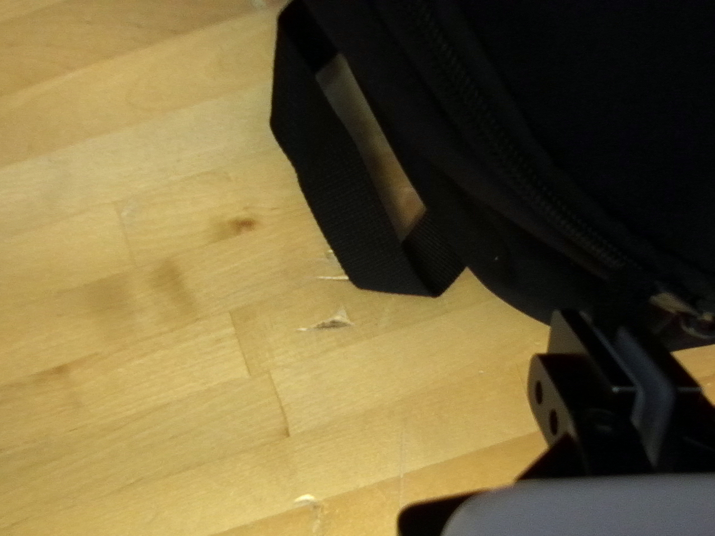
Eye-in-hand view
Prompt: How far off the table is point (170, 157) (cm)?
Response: 0.0 centimetres.

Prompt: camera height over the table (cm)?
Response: 23.8 centimetres.

